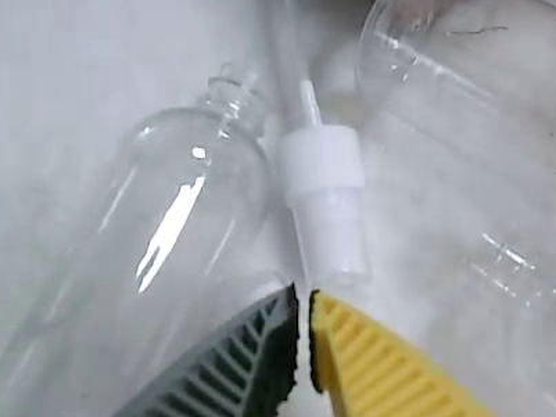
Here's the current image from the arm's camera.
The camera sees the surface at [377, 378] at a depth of 4.2 inches.
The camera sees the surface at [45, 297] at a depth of 8.4 inches.
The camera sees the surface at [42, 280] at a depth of 8.5 inches.
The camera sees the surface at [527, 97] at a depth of 7.3 inches.
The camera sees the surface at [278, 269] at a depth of 7.4 inches.
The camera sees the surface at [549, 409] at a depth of 5.9 inches.
